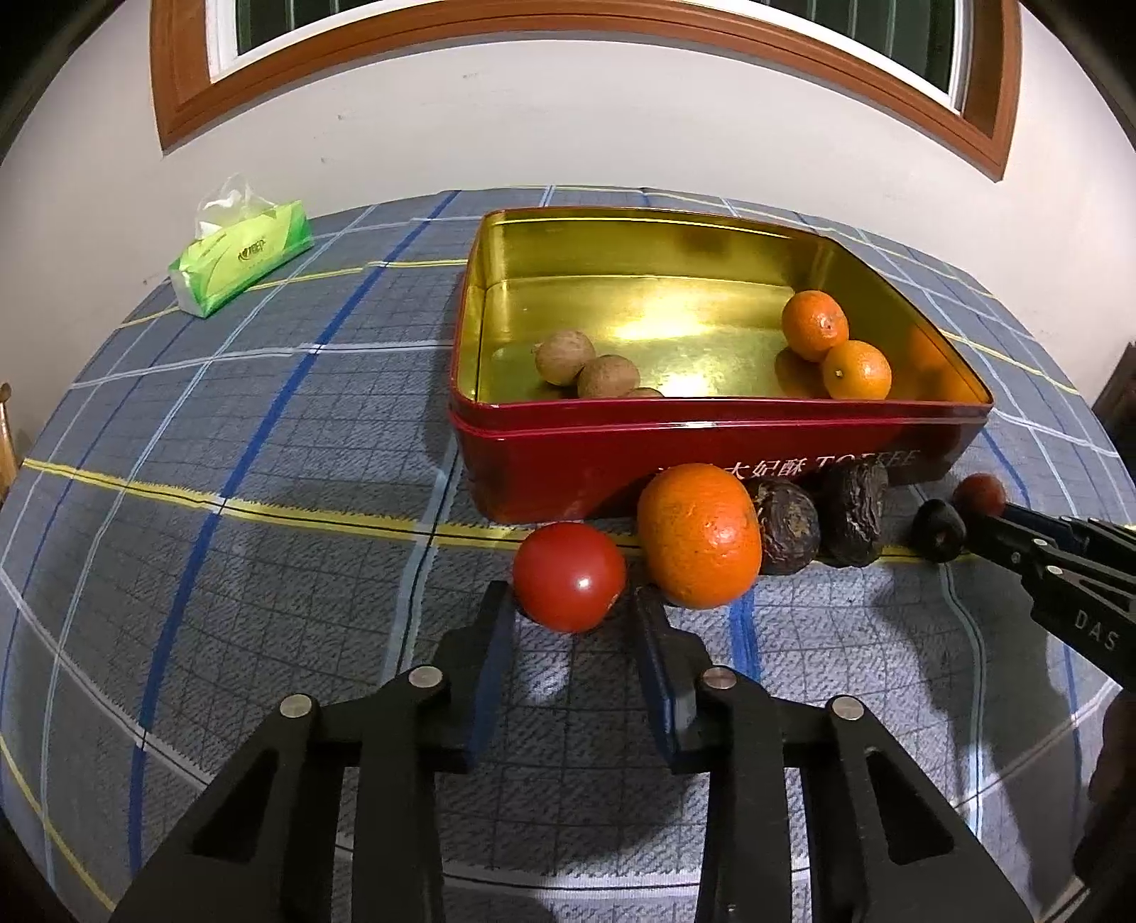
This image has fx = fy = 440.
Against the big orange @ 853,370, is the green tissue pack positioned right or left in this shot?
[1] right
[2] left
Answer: [2] left
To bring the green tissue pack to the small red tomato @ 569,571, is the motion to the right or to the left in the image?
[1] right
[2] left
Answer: [1] right
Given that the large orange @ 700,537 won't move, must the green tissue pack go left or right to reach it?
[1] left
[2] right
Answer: [2] right
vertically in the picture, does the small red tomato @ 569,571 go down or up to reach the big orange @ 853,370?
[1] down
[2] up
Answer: [2] up
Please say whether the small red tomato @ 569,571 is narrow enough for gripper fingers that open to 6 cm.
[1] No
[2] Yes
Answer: [2] Yes
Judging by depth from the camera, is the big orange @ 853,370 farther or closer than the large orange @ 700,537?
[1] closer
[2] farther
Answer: [2] farther
